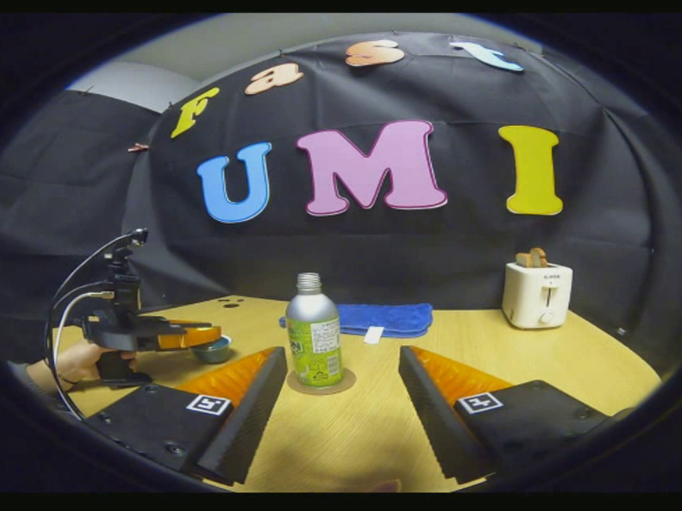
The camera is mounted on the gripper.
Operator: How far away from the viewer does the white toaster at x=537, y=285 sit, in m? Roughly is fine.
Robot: 0.34 metres
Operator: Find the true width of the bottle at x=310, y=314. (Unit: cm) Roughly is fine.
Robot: 6 centimetres
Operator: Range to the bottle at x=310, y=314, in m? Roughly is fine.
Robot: 0.27 metres
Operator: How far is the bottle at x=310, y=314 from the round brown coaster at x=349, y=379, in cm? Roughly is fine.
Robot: 14 centimetres
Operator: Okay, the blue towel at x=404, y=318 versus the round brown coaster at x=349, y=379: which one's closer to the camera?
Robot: the round brown coaster
